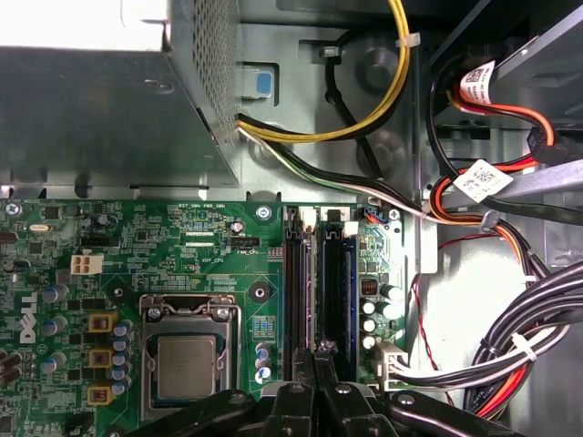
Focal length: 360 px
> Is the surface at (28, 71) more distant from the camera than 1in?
Yes.
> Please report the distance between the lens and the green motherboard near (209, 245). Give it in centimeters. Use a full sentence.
The camera is separated from the green motherboard near (209, 245) by 19.6cm.
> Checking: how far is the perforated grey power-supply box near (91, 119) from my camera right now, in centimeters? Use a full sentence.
In camera coordinates, the perforated grey power-supply box near (91, 119) has a depth of 9.0cm.
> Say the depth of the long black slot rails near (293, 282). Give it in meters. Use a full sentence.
The distance between the lens and the long black slot rails near (293, 282) is 0.194m.
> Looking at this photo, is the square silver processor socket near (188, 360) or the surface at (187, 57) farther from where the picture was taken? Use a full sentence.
Comparing the square silver processor socket near (188, 360) with the surface at (187, 57), the object at greater depth is the square silver processor socket near (188, 360).
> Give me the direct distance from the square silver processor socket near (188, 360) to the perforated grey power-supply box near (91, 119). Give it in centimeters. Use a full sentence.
The direct distance between the square silver processor socket near (188, 360) and the perforated grey power-supply box near (91, 119) works out to 13.7cm.
